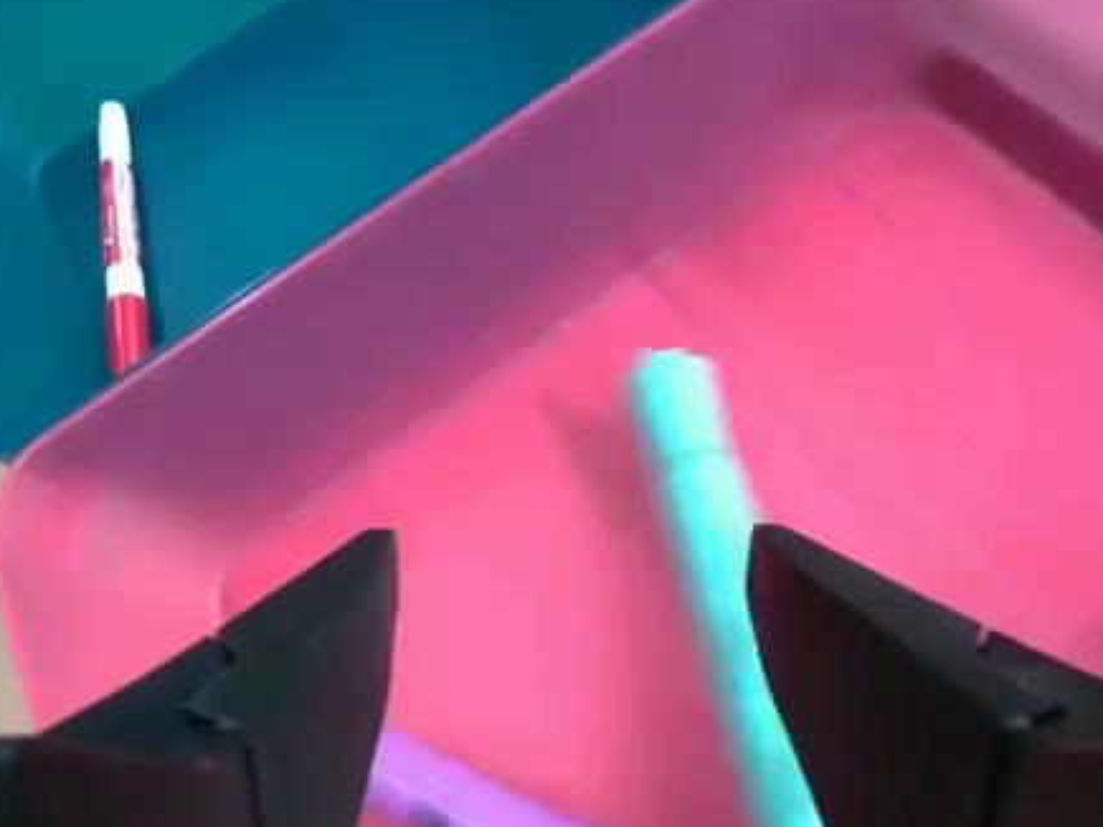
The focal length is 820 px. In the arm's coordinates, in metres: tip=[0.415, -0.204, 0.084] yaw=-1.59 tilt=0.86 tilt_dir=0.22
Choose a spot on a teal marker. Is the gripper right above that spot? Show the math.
Teal marker: at (716, 579)
Where the gripper would land: (657, 670)
Error right in the image ~ 0.015 m
Error up in the image ~ 0.017 m
Image right, in the arm's axes = (cos(yaw), sin(yaw)) = (cos(-1.59), sin(-1.59)) = (-0.019, -1.000)
Image up, in the arm's axes = (-sin(yaw), cos(yaw)) = (1.000, -0.019)
Move = error right * image right + error up * image up = 0.015 * (-0.019, -1.000) + 0.017 * (1.000, -0.019) = (0.017, -0.015) m
Target = tip + move = (0.415, -0.204) + (0.017, -0.015) = (0.432, -0.219) m
Distance to move = sqrt(0.017**2 + (-0.015)**2) = 0.023 m
Lined up (within 0.02 m)? 0.023 >= 0.02, so no
